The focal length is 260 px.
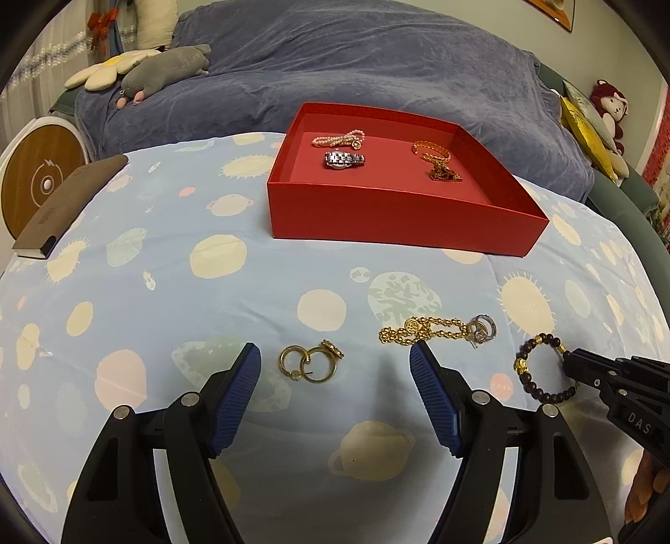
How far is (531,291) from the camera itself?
186mm

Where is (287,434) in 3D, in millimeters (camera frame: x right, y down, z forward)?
(-25, 76, 112)

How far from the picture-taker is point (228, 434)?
0.07 m

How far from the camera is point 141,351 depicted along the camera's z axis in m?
0.12

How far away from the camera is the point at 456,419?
67 mm

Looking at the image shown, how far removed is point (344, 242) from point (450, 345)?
10.8 centimetres

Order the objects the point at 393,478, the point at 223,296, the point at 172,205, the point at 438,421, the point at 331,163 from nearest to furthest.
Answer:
the point at 438,421
the point at 393,478
the point at 223,296
the point at 172,205
the point at 331,163

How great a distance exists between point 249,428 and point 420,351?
0.301ft

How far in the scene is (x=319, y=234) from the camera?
0.19m

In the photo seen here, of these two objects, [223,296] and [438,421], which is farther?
[223,296]

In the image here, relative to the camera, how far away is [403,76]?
2.573 ft

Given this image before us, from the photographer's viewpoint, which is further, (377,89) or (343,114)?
(377,89)

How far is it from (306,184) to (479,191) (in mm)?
238

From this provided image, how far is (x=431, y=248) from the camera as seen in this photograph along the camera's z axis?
0.668 ft

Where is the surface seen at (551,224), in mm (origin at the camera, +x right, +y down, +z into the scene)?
(299, -79, 262)

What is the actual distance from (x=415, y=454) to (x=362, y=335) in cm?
7.6

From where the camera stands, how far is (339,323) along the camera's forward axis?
0.507ft
